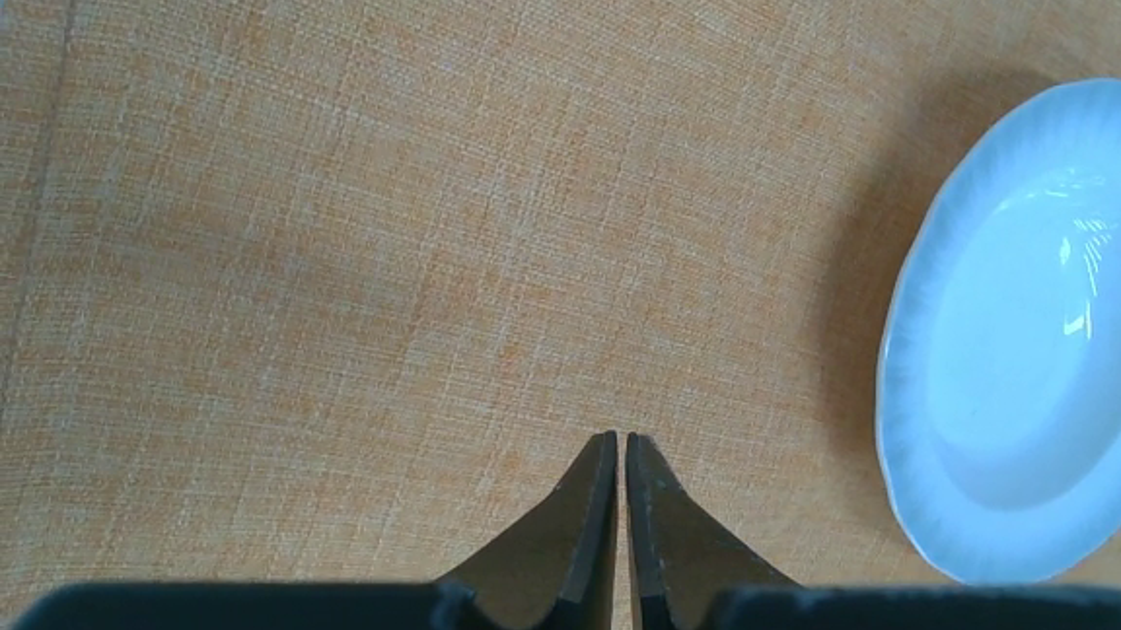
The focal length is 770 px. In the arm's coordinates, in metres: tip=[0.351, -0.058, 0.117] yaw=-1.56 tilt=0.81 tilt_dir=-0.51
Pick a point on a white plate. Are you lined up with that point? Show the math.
White plate: at (1053, 325)
Where the gripper would land if it went straight down: (484, 366)
Offset right in the picture ≈ 0.256 m
Offset up in the picture ≈ -0.006 m (measured parallel to the ground, though from here the point appears above the landing spot)
Picture right, in the arm's axes = (cos(yaw), sin(yaw)) = (cos(-1.56), sin(-1.56)) = (0.011, -1.000)
Picture up, in the arm's axes = (-sin(yaw), cos(yaw)) = (1.000, 0.011)
Move = offset right × picture right + offset up × picture up = 0.256 × (0.011, -1.000) + (-0.006) × (1.000, 0.011) = (-0.003, -0.256) m
Goal = tip + move = (0.351, -0.058) + (-0.003, -0.256) = (0.348, -0.314) m
Distance to move = √((-0.003)² + (-0.256)²) = 0.256 m
Lined up (within 0.02 m)? 0.256 ≥ 0.02, so no
